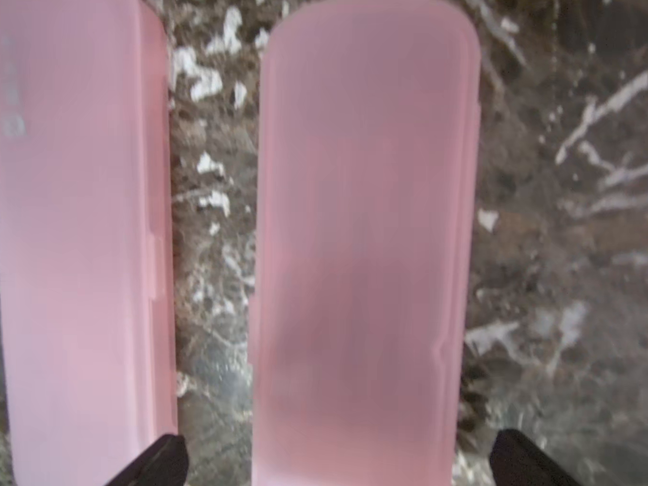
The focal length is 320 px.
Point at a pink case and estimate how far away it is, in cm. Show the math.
Location: (370, 75)
Endpoints: (256, 271), (466, 281)
Span in the image = √((466 - 256)² + (281 - 271)²) = 210 px
True span ≈ 7.5 cm
Distance = focal length · true span / span in the image = 320 · 7.5 / 210 = 11.4 cm
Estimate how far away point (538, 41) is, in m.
0.115
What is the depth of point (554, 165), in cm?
11.7
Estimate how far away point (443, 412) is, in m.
0.113
